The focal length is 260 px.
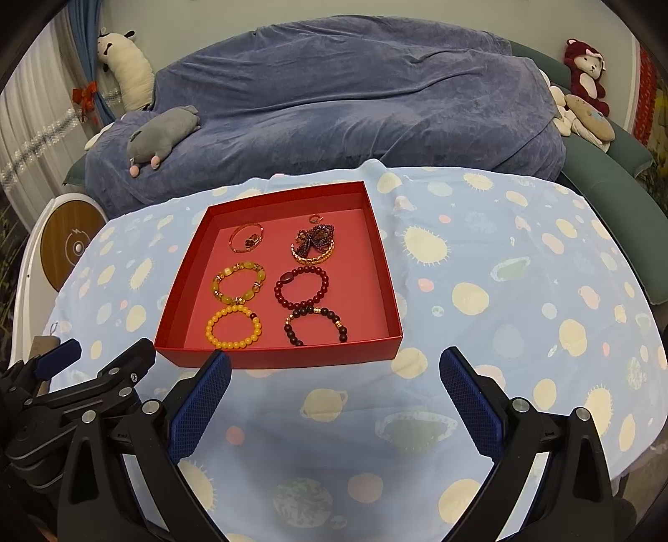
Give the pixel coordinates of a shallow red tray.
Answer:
(382, 267)

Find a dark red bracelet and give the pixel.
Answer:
(301, 286)

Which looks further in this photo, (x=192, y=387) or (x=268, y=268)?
(x=268, y=268)

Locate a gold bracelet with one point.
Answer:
(313, 244)

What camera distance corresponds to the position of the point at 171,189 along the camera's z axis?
855 millimetres

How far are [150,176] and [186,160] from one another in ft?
0.661

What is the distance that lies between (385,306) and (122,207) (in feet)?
4.207

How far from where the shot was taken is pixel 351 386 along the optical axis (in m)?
0.223

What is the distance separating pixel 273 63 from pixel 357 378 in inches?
53.25

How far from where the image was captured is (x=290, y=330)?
0.260 m

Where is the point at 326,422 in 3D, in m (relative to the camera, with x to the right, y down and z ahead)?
(-0.008, 0.125, 0.204)

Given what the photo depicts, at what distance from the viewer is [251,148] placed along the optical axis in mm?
799

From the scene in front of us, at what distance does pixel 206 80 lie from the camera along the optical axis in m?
0.953

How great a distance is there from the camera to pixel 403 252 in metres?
0.308

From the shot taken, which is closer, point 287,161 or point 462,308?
point 462,308

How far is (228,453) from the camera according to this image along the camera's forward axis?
0.187 meters

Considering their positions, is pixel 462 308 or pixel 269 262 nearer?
pixel 462 308

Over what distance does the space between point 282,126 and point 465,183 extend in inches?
28.03

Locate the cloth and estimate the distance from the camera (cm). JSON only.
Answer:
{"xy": [522, 292], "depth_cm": 25.9}

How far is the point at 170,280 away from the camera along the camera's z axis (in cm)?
33.0

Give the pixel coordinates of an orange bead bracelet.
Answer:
[234, 327]

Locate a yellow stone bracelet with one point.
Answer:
(239, 281)

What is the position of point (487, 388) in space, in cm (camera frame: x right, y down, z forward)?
(5.5, 3.9, 7.6)
